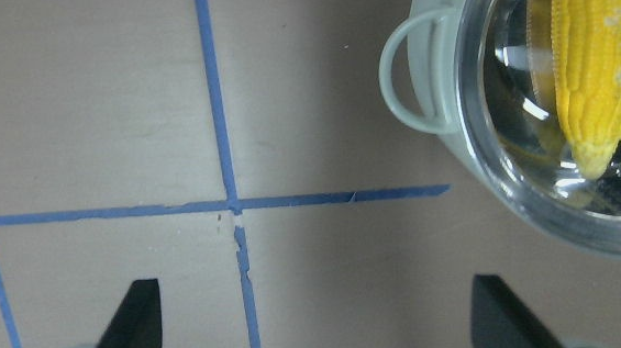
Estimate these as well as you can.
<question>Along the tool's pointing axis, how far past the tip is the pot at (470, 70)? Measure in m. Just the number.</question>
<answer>0.12</answer>
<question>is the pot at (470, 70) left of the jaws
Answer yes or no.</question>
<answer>no</answer>
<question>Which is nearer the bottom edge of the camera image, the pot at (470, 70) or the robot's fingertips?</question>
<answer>the robot's fingertips</answer>
